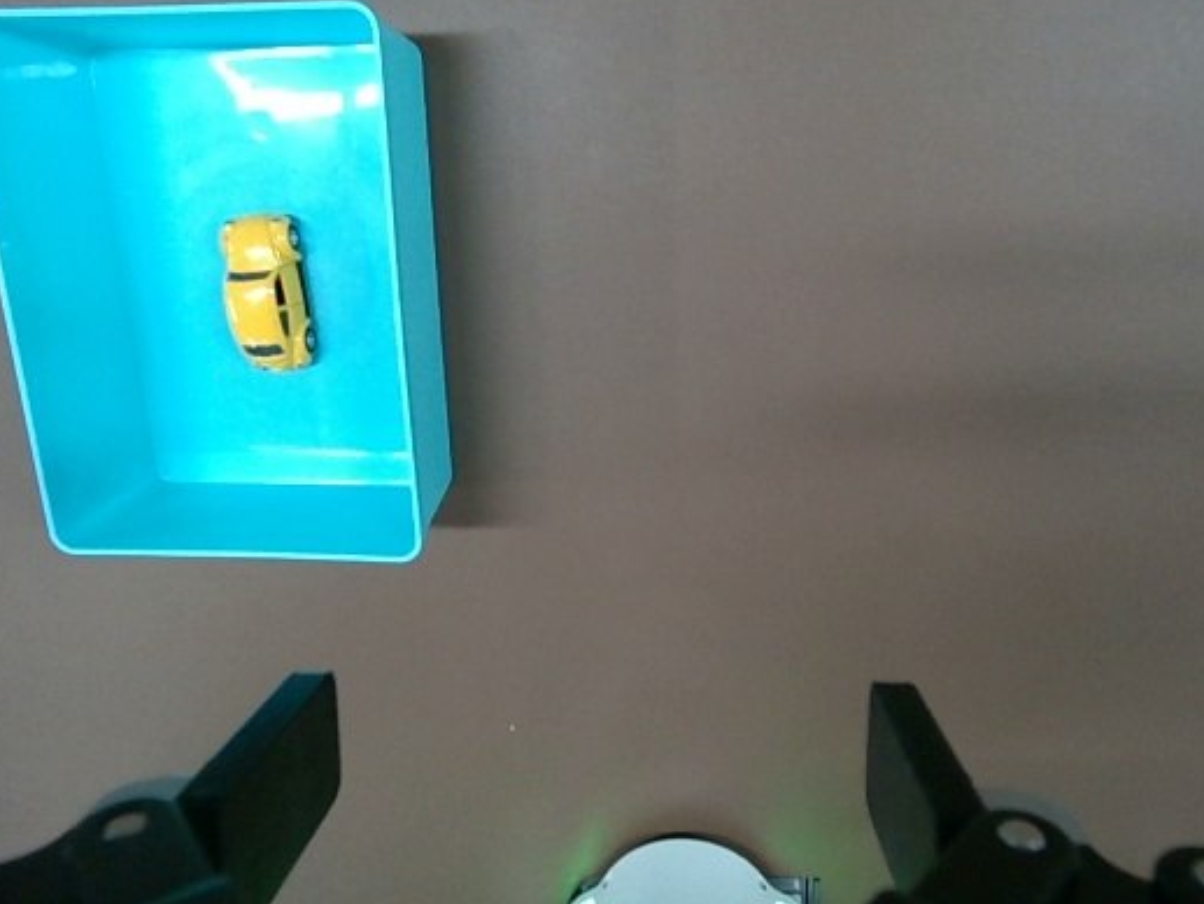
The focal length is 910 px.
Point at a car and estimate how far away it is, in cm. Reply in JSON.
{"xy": [266, 290], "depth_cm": 58.4}
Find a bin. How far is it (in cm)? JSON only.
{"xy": [427, 290], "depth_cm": 57.9}
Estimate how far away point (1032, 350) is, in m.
0.595
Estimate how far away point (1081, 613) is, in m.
0.644
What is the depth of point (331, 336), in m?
0.625
